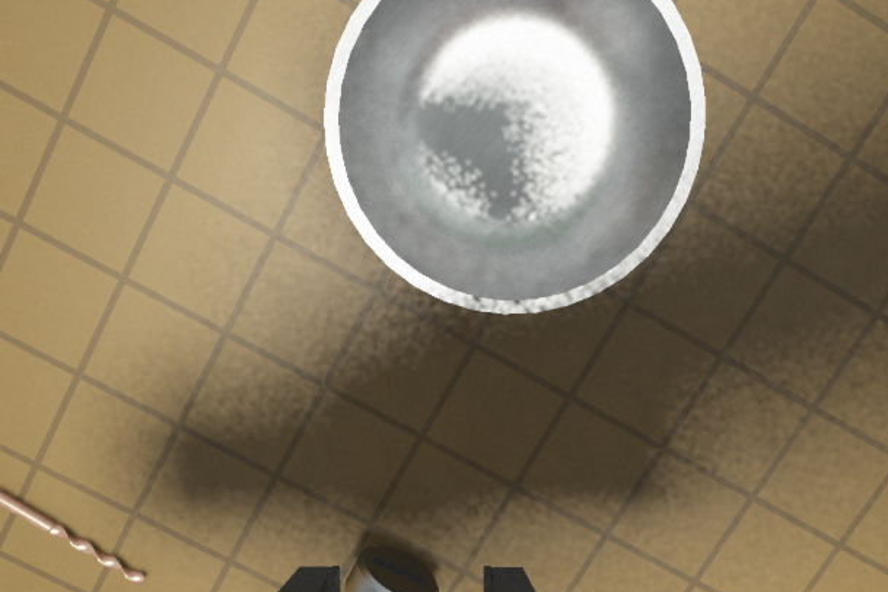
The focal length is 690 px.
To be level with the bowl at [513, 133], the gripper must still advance 44 millimetres.
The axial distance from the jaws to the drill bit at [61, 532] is 47 millimetres.
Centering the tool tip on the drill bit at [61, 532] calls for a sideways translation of 96 millimetres to the left.
